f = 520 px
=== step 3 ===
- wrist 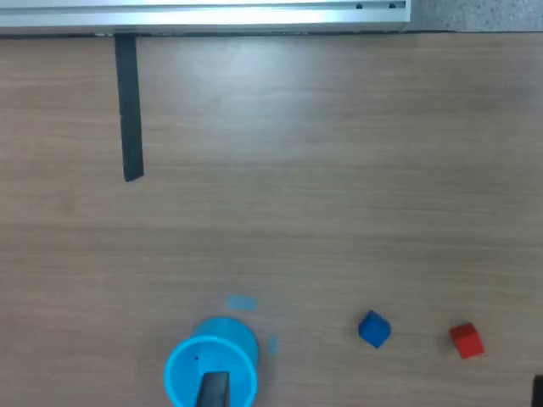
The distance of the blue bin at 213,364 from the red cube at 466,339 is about 288 mm.
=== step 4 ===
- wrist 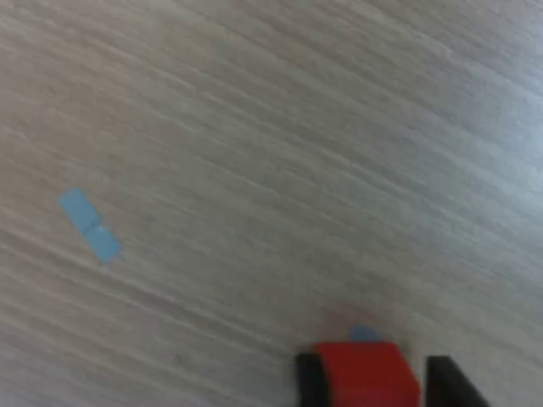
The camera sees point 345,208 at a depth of 160 mm.
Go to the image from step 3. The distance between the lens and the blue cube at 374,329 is 570 mm.
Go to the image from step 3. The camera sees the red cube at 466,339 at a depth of 561 mm.
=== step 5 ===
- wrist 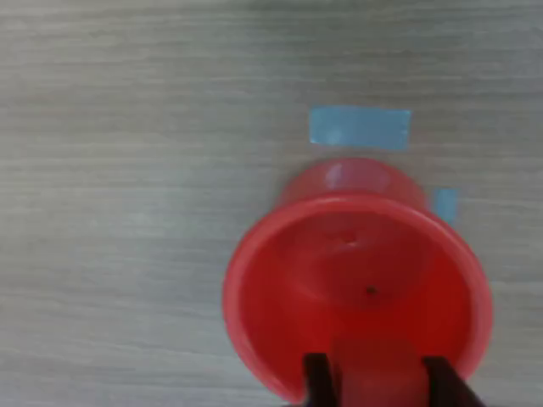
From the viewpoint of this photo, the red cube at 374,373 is 142 mm away.
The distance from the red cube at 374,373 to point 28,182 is 208 mm.
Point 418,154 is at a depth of 235 mm.
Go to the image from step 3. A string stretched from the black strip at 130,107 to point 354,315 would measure 344 mm.
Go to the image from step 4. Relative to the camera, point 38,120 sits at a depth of 150 mm.
